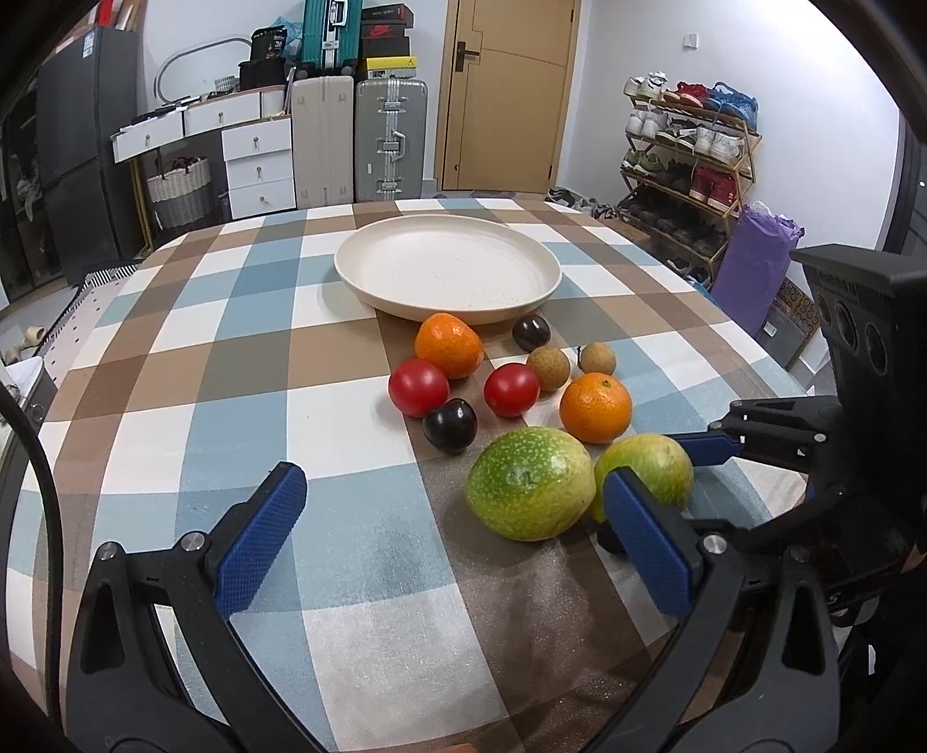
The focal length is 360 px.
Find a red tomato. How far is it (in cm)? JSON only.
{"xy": [420, 388], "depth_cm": 20.0}
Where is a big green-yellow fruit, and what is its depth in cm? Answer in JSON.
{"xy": [532, 482], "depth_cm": 13.2}
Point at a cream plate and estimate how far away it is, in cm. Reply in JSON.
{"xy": [413, 267], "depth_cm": 35.8}
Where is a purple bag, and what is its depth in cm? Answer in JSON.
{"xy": [745, 267], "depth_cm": 113.4}
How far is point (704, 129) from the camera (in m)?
1.059
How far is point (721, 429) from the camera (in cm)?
16.1
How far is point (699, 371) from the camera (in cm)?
26.8
